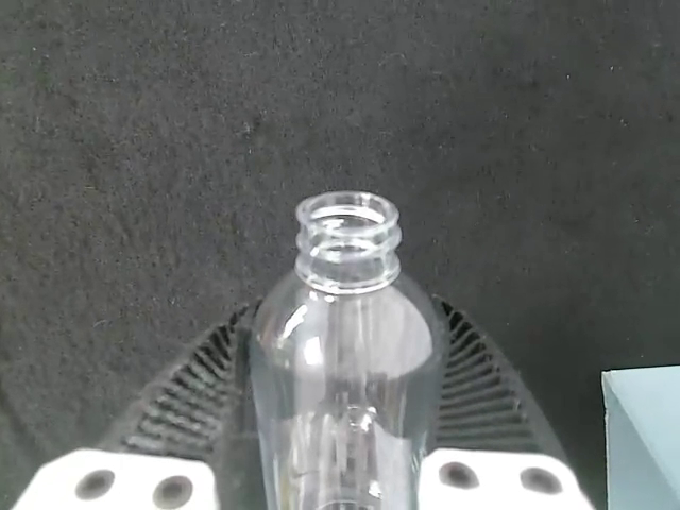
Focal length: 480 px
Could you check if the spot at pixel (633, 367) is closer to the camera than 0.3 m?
yes
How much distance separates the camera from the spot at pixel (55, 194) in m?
~0.22 m
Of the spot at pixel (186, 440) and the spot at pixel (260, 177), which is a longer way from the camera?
the spot at pixel (260, 177)
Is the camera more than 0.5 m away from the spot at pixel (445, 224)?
no
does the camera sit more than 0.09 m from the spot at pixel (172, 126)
yes
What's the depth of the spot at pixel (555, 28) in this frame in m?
~0.21 m
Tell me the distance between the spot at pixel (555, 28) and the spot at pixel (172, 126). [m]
~0.18 m
